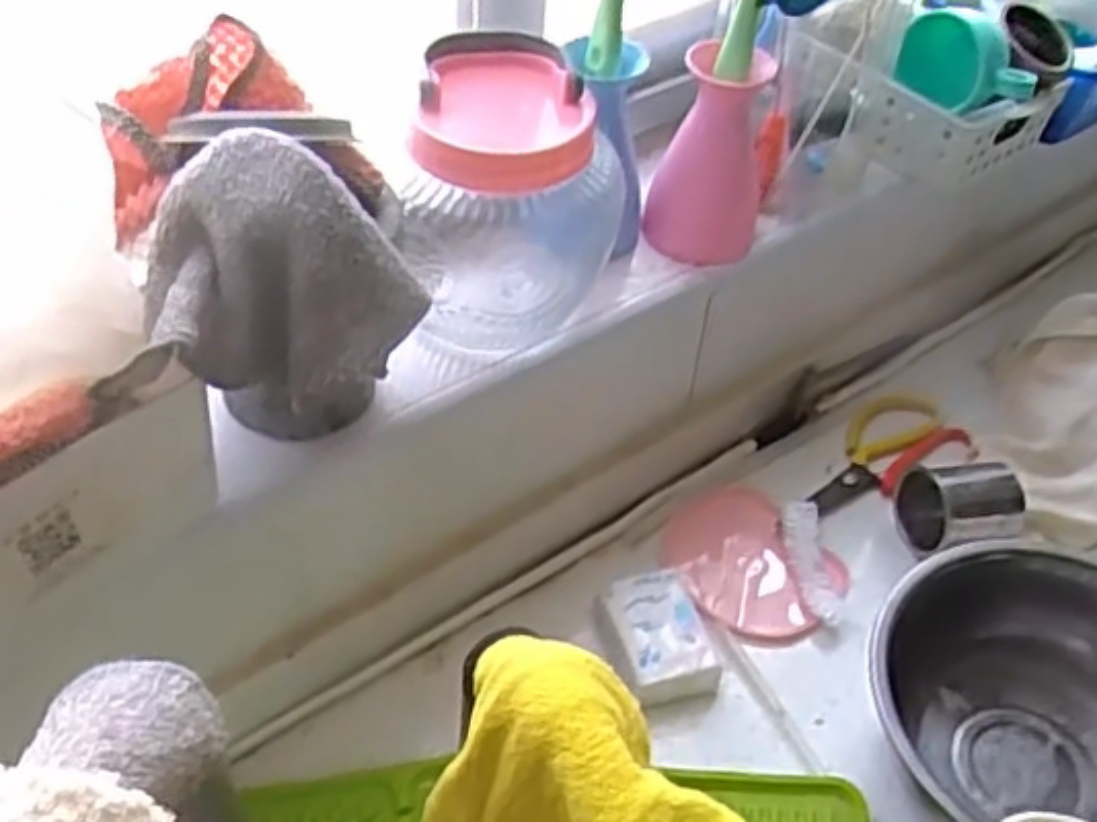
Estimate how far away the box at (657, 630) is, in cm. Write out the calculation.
Edge pixels: (628, 577), (682, 699)
Actual size ~ 7.8 cm
Size in the image = sqrt((682 - 628)**2 + (699 - 577)**2) = 133 px
Focal length ~ 1150 px
Depth = focal length * actual size / size in the image = 1150 * 7.8 / 133 = 67.4 cm
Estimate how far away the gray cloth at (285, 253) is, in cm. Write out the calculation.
Edge pixels: (161, 197), (389, 358)
Actual size ~ 11.2 cm
Size in the image = sqrt((389 - 161)**2 + (358 - 197)**2) = 279 px
Depth = focal length * actual size / size in the image = 1150 * 11.2 / 279 = 46.2 cm
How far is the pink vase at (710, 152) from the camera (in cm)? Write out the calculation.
Edge pixels: (754, 50), (701, 265)
Actual size ~ 12.8 cm
Size in the image = sqrt((754 - 701)**2 + (265 - 50)**2) = 221 px
Depth = focal length * actual size / size in the image = 1150 * 12.8 / 221 = 66.6 cm
